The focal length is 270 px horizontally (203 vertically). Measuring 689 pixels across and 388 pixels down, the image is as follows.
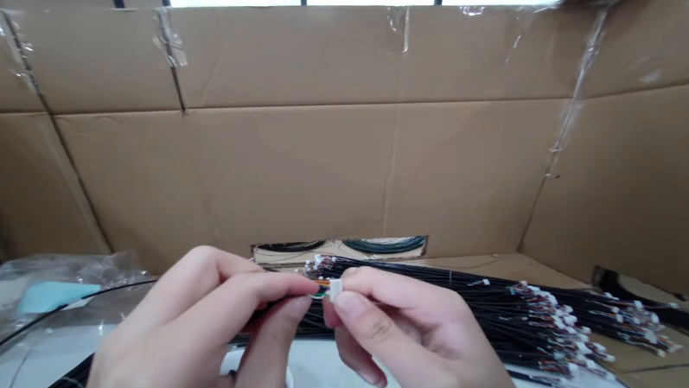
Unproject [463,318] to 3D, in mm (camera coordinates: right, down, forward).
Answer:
(52, 73, 119)

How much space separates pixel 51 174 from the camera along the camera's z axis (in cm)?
45.0

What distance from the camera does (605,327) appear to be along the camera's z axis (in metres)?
0.421

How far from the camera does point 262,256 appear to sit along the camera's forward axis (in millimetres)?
628

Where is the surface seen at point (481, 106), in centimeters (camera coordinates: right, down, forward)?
(24.8, -20.8, 57.7)

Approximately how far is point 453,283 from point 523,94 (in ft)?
1.558

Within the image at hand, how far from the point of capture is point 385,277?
0.128 metres

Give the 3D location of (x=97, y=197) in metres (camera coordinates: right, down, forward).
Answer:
(-0.477, 0.008, 0.472)

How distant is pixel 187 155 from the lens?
0.487 meters

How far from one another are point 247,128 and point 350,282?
1.513ft

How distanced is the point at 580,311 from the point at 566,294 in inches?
1.44

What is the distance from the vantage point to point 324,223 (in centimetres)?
58.9

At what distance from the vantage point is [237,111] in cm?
48.3

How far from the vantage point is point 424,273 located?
0.533 metres

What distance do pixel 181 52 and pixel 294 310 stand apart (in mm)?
535

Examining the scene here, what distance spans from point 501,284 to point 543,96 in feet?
1.525

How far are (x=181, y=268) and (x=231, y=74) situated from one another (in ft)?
1.591

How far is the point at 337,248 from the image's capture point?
2.351ft
